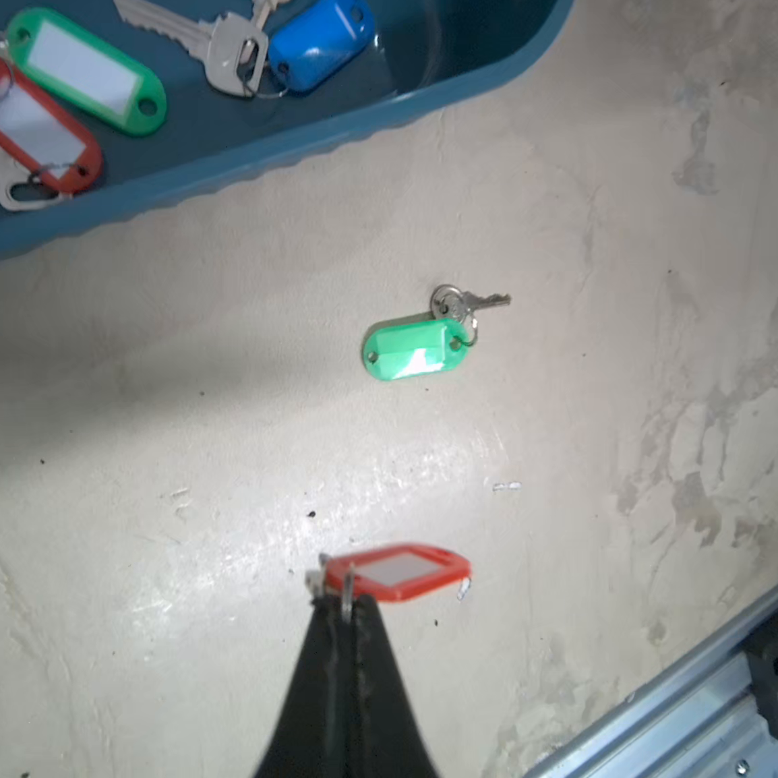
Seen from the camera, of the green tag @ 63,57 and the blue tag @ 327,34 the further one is the blue tag.
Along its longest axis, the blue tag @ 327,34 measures 2 in.
